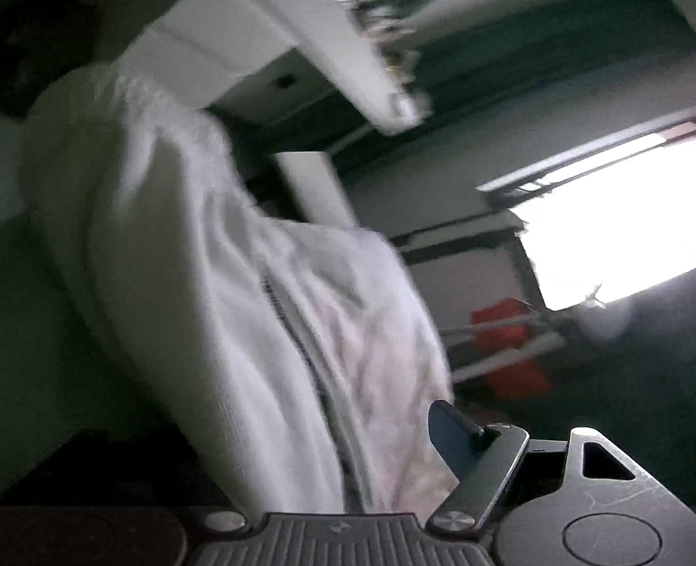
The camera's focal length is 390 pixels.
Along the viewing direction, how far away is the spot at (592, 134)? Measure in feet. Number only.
4.9
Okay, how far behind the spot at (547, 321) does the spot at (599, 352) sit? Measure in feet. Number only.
0.9
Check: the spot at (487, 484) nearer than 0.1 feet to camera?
No.
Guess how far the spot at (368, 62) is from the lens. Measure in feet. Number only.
3.7
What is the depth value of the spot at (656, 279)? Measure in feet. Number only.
4.3
